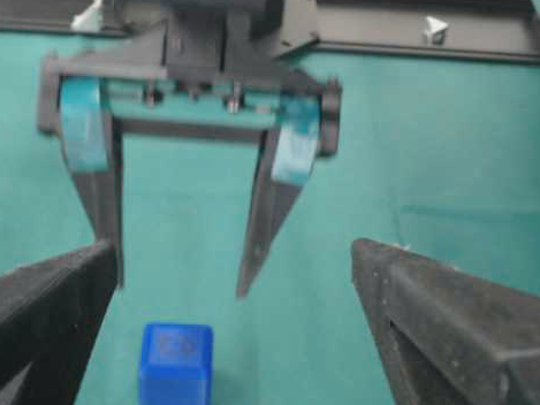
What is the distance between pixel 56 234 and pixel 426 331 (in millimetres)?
446

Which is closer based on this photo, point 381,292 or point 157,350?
point 381,292

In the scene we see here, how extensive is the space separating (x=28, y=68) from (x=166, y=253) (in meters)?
0.269

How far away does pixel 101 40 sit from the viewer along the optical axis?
73.3 cm

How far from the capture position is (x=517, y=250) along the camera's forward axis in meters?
0.569

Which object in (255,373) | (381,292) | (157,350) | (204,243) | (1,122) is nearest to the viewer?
(381,292)

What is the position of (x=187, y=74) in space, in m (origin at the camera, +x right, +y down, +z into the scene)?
(-0.032, -0.050, 0.292)

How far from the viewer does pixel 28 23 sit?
732 millimetres

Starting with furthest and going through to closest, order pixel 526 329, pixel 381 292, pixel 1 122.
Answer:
pixel 1 122 → pixel 381 292 → pixel 526 329

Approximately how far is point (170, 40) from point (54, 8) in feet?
1.758

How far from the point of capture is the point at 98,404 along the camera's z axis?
424mm

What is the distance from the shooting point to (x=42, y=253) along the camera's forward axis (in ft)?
1.670

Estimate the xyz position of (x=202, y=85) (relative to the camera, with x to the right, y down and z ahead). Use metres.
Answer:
(-0.027, -0.047, 0.303)

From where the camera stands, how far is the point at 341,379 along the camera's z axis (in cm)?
45.8

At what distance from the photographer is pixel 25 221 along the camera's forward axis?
1.742ft

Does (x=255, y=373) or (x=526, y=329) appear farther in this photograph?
(x=255, y=373)

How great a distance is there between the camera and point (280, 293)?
50.6cm

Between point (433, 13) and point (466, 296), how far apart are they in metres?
0.785

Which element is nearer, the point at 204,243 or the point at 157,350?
the point at 157,350

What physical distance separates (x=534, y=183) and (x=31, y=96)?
0.437 metres

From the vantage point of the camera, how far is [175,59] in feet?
0.964

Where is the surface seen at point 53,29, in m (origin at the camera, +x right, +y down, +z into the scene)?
(-0.211, -0.169, 0.731)

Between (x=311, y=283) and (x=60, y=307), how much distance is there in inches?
15.71
